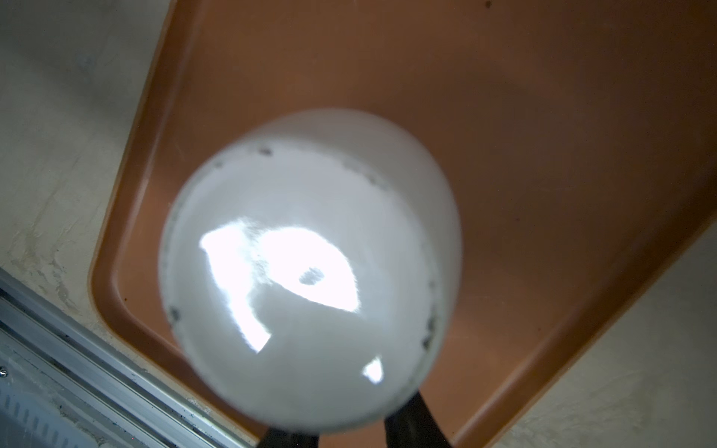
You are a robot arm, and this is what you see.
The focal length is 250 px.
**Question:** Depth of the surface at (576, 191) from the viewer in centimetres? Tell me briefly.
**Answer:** 12.5 cm from the camera.

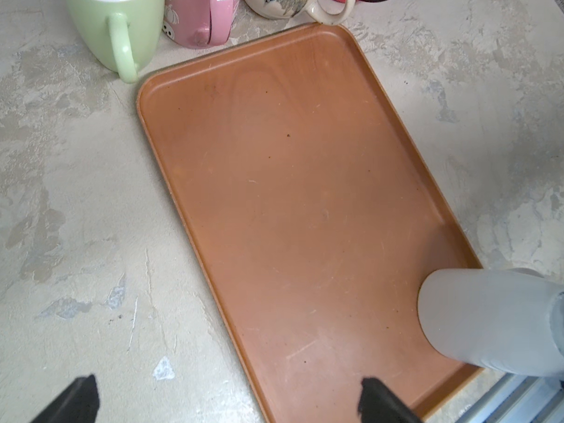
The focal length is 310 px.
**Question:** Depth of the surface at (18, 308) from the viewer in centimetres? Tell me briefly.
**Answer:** 22.4 cm from the camera.

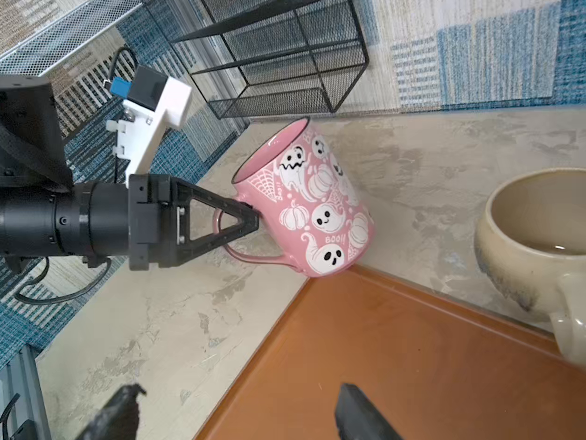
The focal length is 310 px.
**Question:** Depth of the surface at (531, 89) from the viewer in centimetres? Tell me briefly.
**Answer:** 49.0 cm from the camera.

